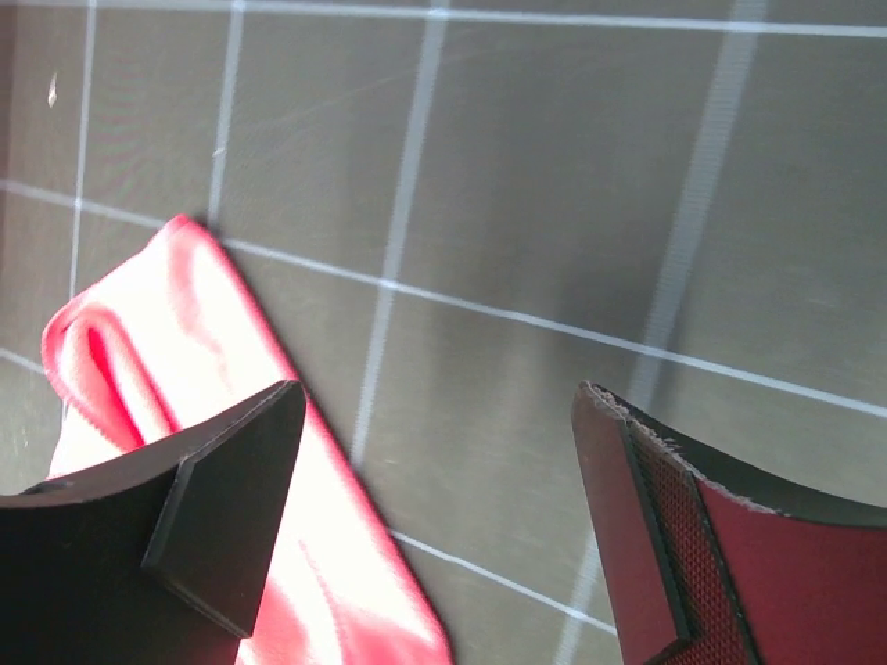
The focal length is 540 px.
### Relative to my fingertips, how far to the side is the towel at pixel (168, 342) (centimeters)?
14.2 left

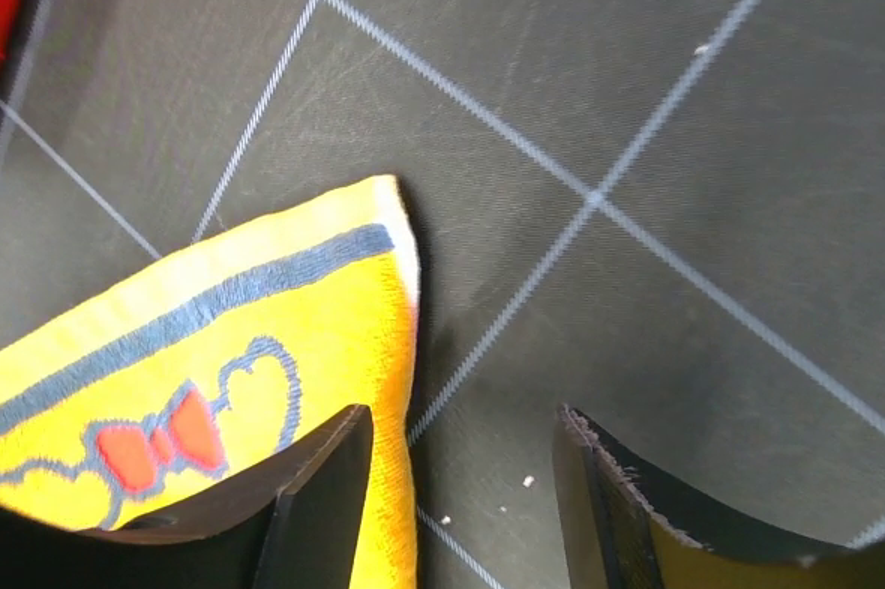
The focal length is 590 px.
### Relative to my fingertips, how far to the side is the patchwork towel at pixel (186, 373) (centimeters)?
9.3 left

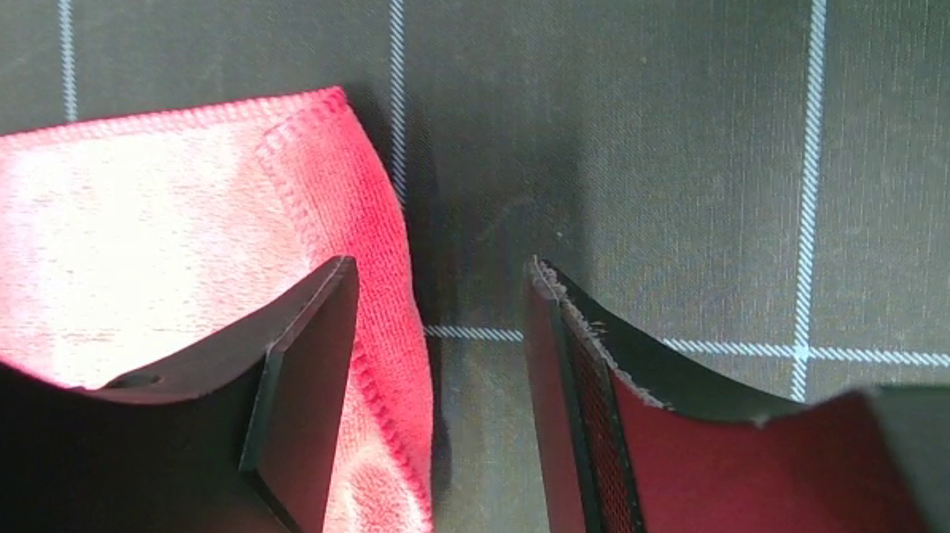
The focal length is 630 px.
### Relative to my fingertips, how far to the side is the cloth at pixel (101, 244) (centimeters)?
10.8 left

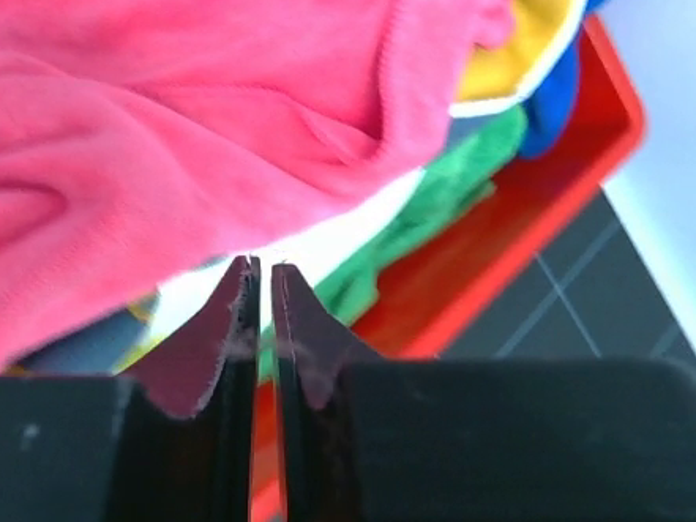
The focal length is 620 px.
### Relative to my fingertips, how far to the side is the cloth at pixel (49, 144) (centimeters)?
7.3 left

